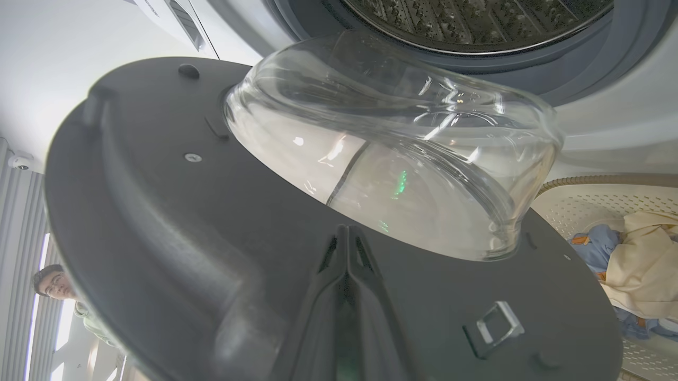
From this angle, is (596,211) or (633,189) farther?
(596,211)

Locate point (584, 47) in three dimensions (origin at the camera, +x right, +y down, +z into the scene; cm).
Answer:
(22.8, -13.3, 23.2)

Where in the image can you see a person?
(52, 282)

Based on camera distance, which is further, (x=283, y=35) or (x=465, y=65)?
(x=465, y=65)

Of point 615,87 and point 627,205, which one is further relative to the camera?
point 627,205

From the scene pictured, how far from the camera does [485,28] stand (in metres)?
0.35

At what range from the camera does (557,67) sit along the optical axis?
256 mm

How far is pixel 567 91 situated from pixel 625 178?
0.616ft

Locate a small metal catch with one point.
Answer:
(495, 322)

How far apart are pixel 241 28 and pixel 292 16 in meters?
0.08

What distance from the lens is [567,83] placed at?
23.4 cm

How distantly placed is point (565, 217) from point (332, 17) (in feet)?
1.55

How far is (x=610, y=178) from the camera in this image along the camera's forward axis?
331mm

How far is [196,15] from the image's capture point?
297mm

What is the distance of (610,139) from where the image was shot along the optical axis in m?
0.26

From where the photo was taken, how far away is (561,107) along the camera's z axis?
25.7cm

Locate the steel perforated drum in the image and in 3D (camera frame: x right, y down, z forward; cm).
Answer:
(476, 20), at (19.2, -23.7, 35.9)

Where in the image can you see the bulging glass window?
(392, 159)

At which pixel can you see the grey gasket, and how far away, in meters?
(555,68), 0.258 meters

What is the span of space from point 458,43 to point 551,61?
131 millimetres

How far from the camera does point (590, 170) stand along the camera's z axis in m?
0.35

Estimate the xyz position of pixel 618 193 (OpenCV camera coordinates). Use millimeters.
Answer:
(390, 5, 350)
